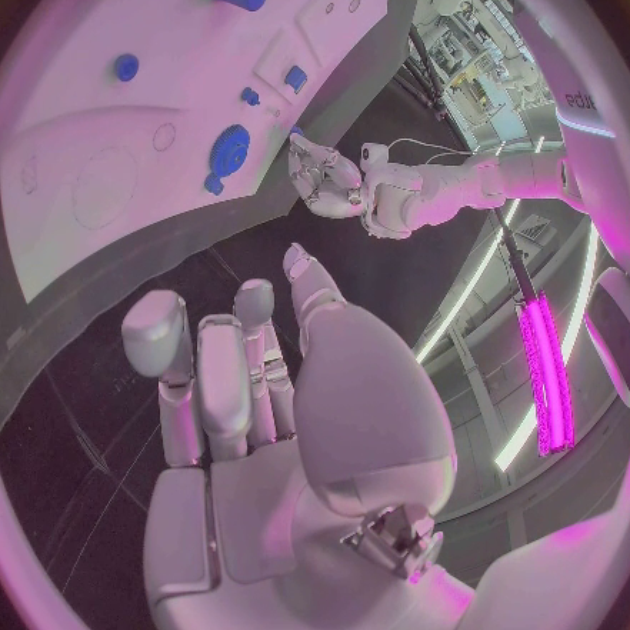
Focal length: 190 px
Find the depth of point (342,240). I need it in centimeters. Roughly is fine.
106 cm
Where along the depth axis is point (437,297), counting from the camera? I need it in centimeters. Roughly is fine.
124 cm
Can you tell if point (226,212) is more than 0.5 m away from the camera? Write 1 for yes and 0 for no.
0
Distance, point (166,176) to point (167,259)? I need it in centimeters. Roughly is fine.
14 cm
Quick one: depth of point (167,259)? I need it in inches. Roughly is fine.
10 in
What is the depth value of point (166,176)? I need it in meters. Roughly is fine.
0.15 m
